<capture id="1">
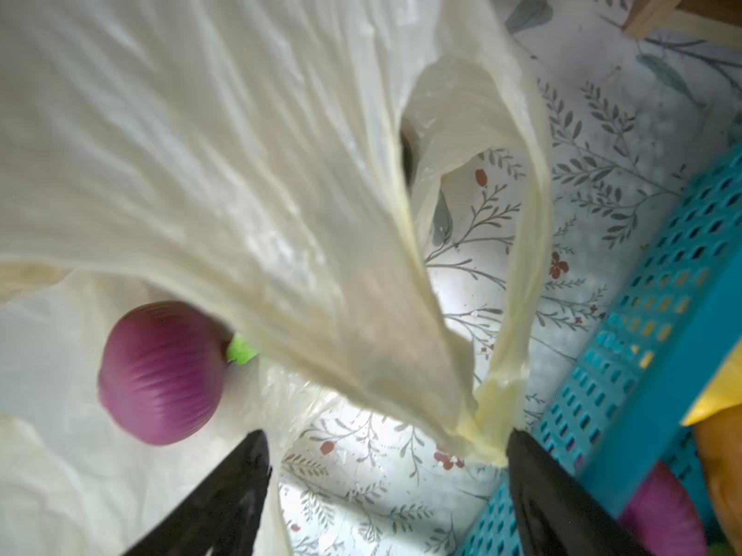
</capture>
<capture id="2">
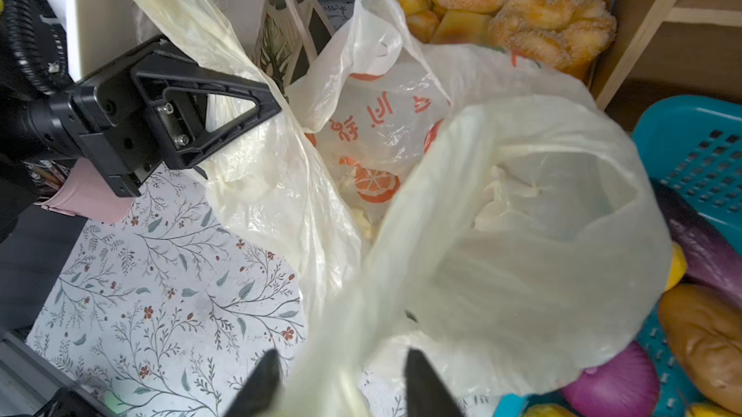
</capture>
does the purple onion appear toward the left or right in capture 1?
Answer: left
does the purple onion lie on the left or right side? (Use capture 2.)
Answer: right
